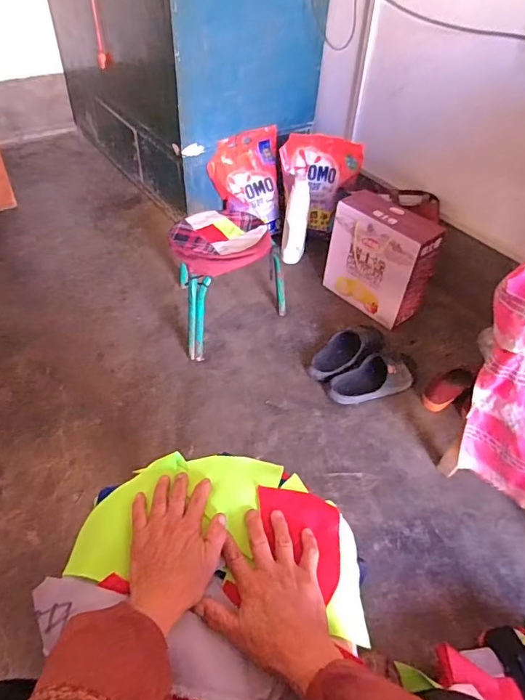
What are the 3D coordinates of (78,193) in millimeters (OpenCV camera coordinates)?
(-790, -671, 1948)

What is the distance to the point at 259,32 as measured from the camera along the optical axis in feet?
4.609

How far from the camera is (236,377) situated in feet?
4.227

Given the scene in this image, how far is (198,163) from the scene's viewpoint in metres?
1.542

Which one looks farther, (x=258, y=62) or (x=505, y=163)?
(x=258, y=62)

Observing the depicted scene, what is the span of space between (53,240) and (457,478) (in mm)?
1530

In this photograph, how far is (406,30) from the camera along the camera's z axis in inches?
51.59

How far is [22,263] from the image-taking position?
61.73 inches

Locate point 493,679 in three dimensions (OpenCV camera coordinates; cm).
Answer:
(35.2, 50.4, 72.7)

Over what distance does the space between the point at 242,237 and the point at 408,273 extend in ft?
1.527

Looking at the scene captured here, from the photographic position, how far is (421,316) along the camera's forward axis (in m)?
1.424

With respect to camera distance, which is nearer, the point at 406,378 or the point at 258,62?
the point at 406,378

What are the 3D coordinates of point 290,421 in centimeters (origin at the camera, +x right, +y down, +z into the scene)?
(7.0, 18.2, 118.3)

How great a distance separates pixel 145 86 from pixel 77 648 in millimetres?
1677

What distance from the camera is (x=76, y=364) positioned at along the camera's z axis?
4.094ft

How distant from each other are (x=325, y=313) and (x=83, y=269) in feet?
2.764

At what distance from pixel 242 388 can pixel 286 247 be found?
22.41 inches

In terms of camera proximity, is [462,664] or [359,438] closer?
[462,664]

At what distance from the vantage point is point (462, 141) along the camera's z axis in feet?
4.488

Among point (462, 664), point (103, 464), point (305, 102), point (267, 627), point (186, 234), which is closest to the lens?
point (267, 627)

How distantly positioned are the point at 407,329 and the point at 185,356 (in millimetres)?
662

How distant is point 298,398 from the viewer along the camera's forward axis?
1.228m

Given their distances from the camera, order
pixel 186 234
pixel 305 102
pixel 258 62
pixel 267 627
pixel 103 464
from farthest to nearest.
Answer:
1. pixel 305 102
2. pixel 258 62
3. pixel 186 234
4. pixel 103 464
5. pixel 267 627
